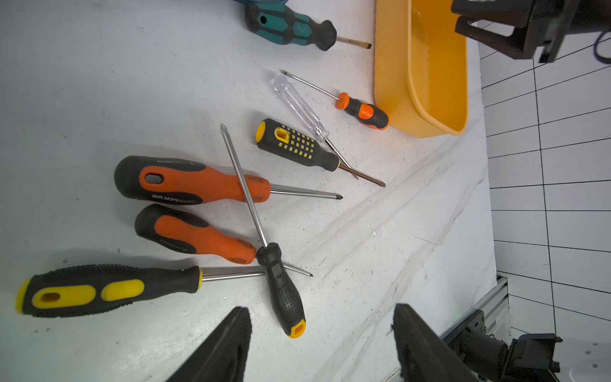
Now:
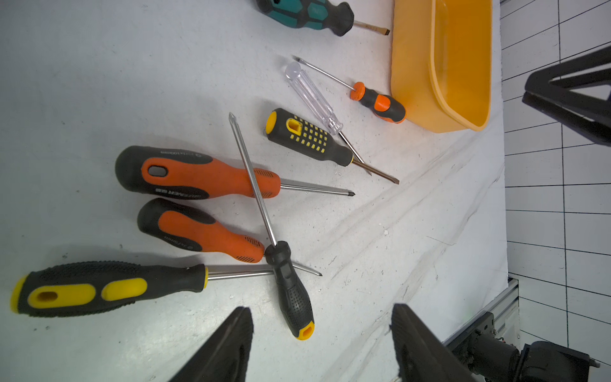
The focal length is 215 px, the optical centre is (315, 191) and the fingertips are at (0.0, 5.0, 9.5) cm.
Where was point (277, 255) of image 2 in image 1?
[267, 256]
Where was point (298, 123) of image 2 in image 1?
[285, 132]
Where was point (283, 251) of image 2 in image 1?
[273, 252]
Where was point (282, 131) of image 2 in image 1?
[271, 139]
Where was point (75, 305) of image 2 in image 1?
[76, 305]
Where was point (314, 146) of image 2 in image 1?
[301, 153]
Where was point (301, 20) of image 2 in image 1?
[287, 38]
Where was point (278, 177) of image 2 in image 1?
[268, 183]
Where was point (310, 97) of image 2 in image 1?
[297, 107]
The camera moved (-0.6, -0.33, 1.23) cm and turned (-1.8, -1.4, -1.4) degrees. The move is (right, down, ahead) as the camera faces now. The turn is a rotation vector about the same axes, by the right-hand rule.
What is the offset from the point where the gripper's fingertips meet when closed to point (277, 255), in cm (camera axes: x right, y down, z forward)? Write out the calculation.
In image 1: (267, 256)
Lens distortion: small
Without the rotation = (267, 256) rotated by (1.8, 1.4, 1.4) degrees = (271, 247)
Shift in y = 247 - 255 = -8 px, too small to triangulate
Depth by eye ≈ 17.0 cm
Right of the camera ≈ -3.1 cm
Down from the camera ≈ 4.8 cm
Offset = (right, down, depth) - fingertips = (-3.1, 4.8, 17.0) - (0.0, 5.0, 9.5) = (-3.1, -0.2, 7.5) cm
Between the fingers? no
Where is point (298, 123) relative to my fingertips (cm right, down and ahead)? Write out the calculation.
In image 1: (285, 132)
Lens distortion: small
Without the rotation = (285, 132) rotated by (1.8, 1.4, 1.4) degrees = (292, 124)
Shift in x = 292 - 298 = -6 px, too small to triangulate
Depth by eye ≈ 17.9 cm
Right of the camera ≈ -1.5 cm
Down from the camera ≈ -5.3 cm
Offset = (right, down, depth) - fingertips = (-1.5, -5.3, 17.9) - (0.0, 5.0, 9.5) = (-1.5, -10.3, 8.4) cm
Between the fingers? no
